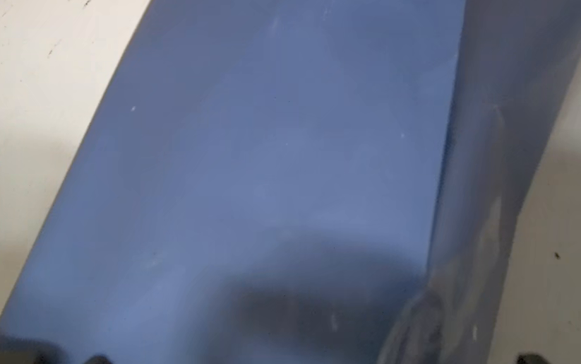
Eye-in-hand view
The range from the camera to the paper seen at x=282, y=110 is 11.9 centimeters.
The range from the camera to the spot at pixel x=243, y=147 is 12.4 centimeters.
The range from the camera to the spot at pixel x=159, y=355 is 12.1 centimeters.
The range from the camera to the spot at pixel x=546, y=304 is 15.0 centimeters.
